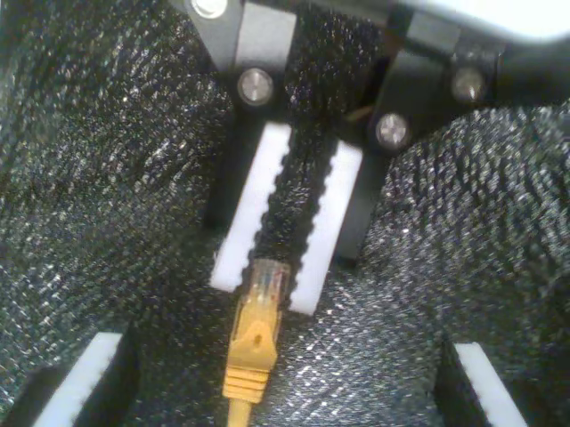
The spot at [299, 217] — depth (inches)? About 15.9 inches.
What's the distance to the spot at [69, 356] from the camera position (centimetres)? About 39.3 centimetres.
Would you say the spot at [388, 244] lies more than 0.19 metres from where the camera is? Yes.
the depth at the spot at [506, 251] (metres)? About 0.407 metres.
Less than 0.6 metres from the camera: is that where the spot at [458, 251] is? Yes.
